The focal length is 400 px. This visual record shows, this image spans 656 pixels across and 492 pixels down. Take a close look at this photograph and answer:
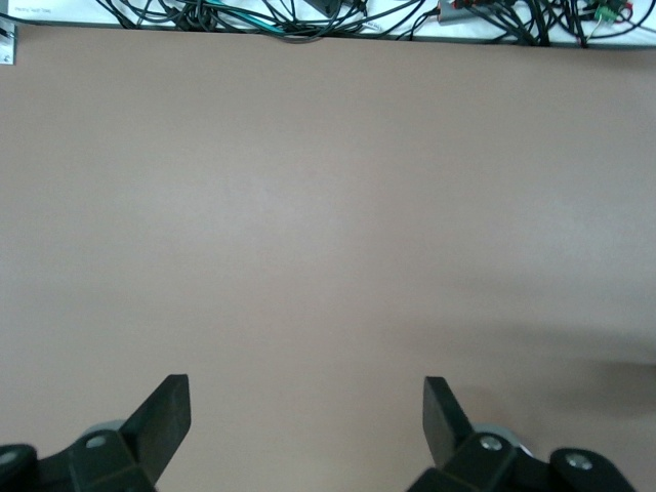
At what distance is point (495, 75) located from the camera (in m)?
0.608

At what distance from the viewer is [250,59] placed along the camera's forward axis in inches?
25.37

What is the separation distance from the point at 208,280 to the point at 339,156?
0.969 ft

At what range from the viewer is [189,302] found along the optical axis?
661 mm

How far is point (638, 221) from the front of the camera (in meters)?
0.592

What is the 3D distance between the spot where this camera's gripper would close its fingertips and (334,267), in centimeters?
47.4

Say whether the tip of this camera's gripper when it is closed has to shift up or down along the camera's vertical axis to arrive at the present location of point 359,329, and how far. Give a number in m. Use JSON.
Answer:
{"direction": "down", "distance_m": 0.064}

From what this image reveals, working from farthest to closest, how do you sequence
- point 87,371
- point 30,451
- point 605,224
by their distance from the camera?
point 87,371 → point 605,224 → point 30,451

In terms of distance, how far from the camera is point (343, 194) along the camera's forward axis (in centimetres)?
63.3

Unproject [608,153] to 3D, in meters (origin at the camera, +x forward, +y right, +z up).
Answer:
(0.594, 0.418, 0.147)

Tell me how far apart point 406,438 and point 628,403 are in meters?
0.340

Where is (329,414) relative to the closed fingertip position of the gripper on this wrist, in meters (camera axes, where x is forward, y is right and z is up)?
(0.477, 0.008, -0.203)

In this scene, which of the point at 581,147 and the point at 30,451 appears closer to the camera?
the point at 30,451

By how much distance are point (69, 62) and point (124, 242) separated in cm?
32.4

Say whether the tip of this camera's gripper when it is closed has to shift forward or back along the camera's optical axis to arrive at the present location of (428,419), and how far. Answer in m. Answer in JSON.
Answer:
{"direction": "back", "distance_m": 0.023}

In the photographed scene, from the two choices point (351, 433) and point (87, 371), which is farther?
point (87, 371)

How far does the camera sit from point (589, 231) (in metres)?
0.599

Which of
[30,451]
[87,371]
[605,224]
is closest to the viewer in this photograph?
[30,451]

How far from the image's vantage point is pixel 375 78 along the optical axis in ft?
2.054

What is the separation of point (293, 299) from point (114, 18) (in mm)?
559

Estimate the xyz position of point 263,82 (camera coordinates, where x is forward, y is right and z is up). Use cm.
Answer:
(64.3, -10.9, 27.3)

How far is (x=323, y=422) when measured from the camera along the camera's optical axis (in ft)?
2.106

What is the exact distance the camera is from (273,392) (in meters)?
0.649

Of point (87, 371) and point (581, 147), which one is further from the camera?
point (87, 371)

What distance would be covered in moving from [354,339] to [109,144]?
52.6cm

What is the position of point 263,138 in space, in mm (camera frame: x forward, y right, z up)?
(644, -109, 181)

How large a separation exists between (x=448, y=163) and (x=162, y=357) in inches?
22.27
